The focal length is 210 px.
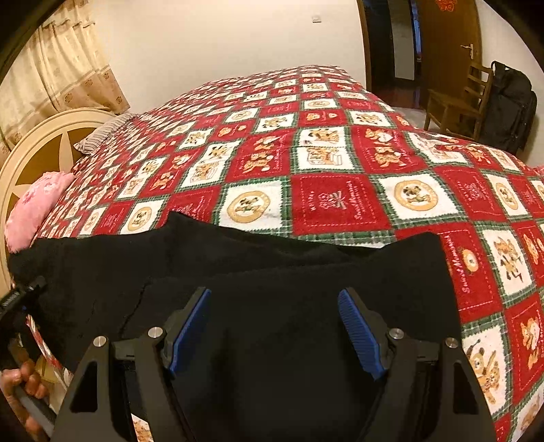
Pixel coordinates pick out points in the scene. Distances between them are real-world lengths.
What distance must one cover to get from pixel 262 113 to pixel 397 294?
1.575 feet

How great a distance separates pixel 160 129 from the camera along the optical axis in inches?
25.81

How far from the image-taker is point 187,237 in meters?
0.213

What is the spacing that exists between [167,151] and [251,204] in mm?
347

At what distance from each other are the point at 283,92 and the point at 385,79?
3.402 m

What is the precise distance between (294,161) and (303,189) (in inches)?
2.59

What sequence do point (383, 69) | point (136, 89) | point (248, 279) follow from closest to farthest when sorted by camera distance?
point (248, 279)
point (136, 89)
point (383, 69)

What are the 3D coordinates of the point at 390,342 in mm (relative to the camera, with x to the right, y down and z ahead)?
(45, 45, 61)

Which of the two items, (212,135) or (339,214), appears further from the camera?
(212,135)

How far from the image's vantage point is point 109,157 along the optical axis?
682 millimetres

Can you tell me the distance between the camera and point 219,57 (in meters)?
1.480

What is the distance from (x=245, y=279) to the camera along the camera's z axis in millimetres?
159

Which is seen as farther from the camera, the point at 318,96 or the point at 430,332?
the point at 318,96

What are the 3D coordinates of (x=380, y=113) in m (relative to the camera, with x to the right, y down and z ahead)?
(0.230, -0.235, 0.367)

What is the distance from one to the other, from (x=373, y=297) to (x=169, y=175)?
38.5 cm

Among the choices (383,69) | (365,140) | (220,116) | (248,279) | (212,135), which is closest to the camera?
(248,279)

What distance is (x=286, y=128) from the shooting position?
14.70 inches

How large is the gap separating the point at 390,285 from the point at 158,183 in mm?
396

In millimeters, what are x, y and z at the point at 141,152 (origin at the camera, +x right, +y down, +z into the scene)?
(-388, -209, 517)

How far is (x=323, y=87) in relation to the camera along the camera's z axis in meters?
0.553

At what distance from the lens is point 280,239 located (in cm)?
19.3

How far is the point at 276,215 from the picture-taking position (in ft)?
0.733

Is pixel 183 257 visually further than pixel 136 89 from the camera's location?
No
